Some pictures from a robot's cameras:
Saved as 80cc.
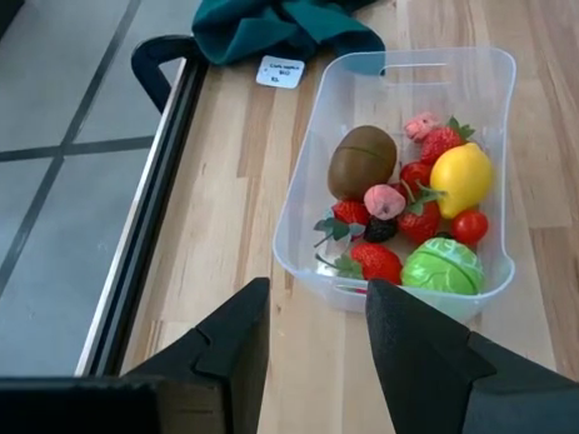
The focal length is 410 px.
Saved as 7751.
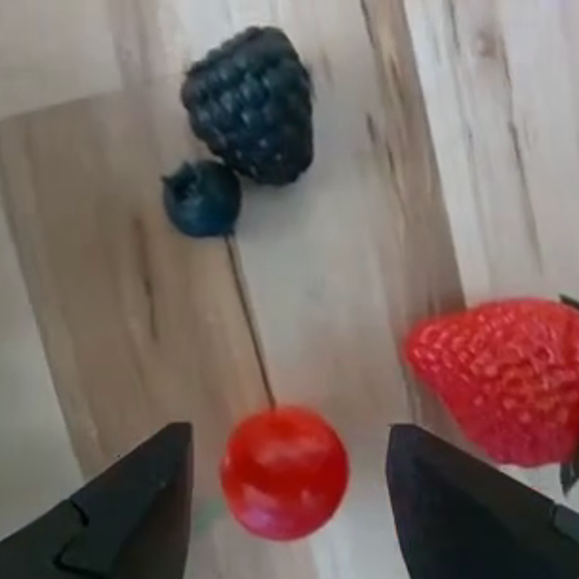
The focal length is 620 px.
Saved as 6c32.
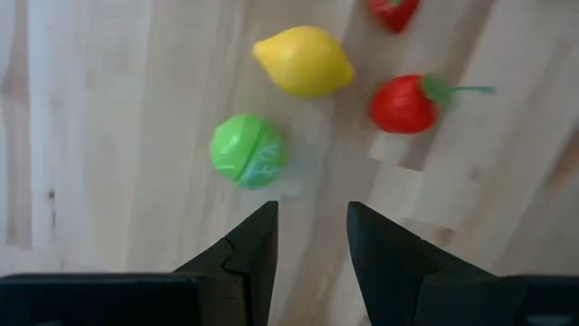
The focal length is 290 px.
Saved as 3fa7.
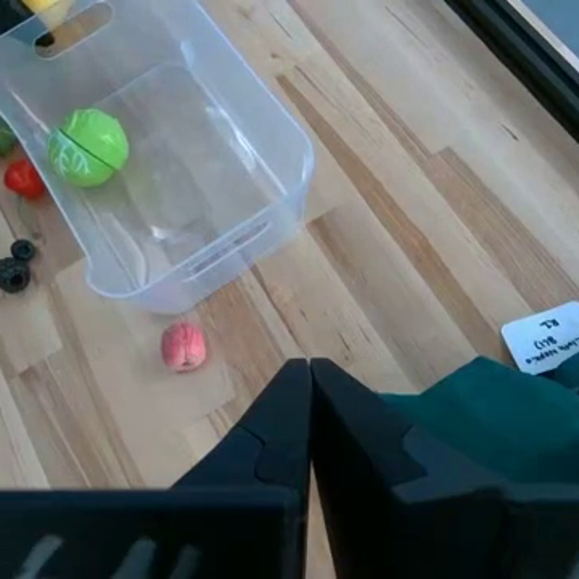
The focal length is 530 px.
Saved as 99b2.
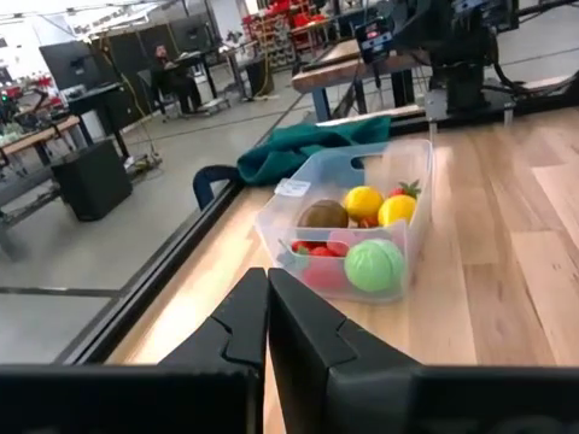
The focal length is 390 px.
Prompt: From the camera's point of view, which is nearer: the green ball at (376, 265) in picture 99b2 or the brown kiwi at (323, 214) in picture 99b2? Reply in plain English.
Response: The green ball is nearer.

